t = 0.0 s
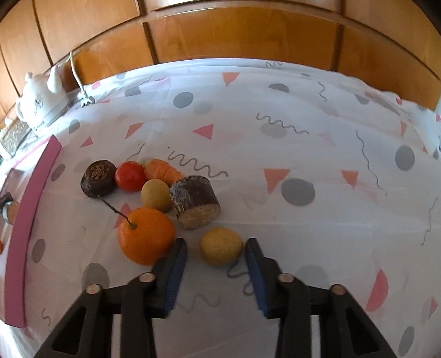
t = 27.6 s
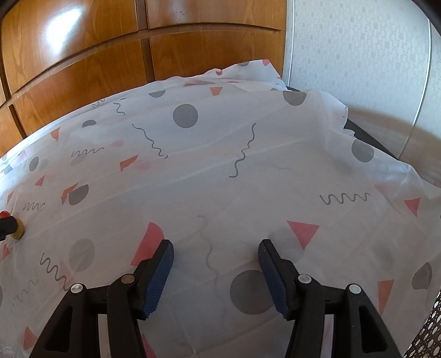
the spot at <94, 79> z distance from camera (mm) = 297
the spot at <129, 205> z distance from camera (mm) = 148
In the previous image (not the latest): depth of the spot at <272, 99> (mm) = 227
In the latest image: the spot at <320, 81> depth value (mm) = 384
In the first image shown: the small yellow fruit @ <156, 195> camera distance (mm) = 133
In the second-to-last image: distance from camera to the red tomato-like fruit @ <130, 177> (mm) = 148
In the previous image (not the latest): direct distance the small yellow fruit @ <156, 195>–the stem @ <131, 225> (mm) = 37
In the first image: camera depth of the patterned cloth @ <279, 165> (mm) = 166
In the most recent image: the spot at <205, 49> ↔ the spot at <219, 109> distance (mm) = 287
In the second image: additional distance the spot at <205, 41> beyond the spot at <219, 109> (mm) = 146
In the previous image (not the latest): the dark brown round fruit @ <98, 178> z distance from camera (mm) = 147
